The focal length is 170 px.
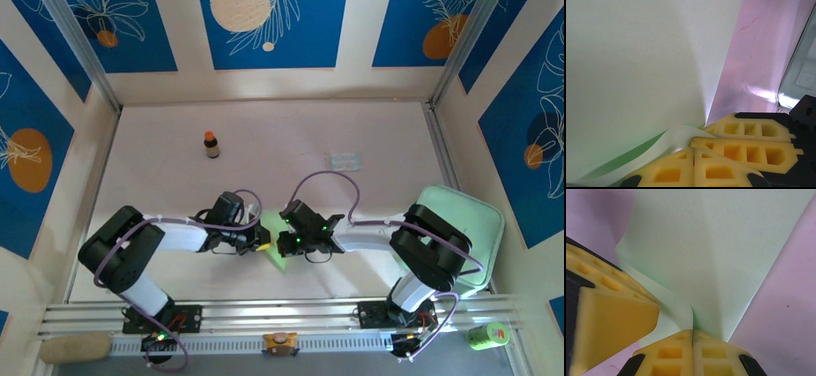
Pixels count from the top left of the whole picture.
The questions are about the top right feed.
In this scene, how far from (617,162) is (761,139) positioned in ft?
0.275

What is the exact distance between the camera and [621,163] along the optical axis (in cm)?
7.7

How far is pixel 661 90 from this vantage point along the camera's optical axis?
0.082 m

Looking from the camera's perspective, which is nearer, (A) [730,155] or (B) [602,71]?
(B) [602,71]

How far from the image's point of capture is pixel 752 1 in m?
0.125

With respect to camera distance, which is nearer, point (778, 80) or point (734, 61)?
point (734, 61)

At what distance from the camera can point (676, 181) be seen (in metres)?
0.071

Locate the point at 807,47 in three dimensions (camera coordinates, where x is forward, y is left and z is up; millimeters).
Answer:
(351, -243, 98)

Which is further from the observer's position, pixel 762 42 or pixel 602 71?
pixel 762 42

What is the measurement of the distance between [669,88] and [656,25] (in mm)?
31

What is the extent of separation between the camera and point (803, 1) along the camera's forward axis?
27.0cm

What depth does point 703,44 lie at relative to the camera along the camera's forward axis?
97mm

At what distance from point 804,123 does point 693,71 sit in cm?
9.3

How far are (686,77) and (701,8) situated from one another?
0.117 feet

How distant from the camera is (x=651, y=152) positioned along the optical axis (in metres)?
0.083

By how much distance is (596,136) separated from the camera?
62 millimetres

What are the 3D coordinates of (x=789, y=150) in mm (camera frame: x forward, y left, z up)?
(98, -57, -33)
